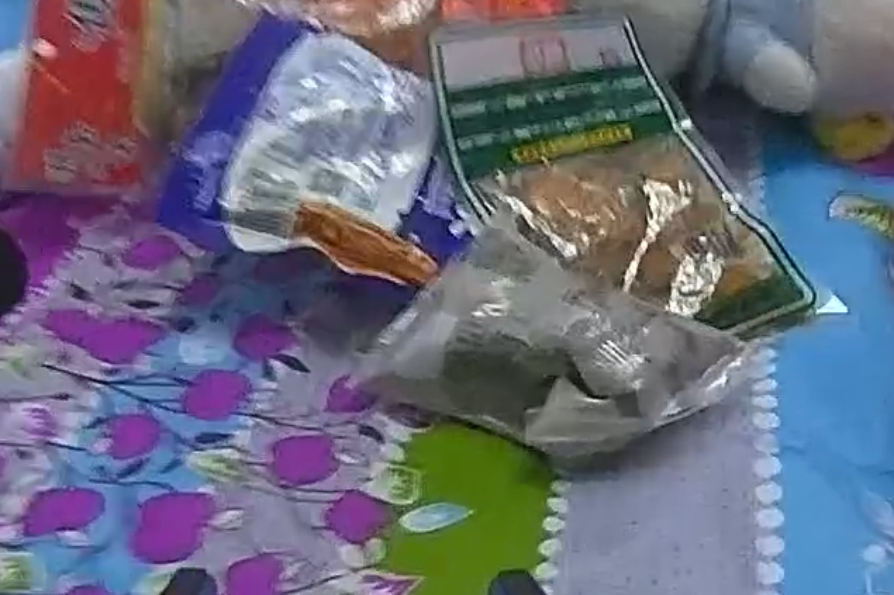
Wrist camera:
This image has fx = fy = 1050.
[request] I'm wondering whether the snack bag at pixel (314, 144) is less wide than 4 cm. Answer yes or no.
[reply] no
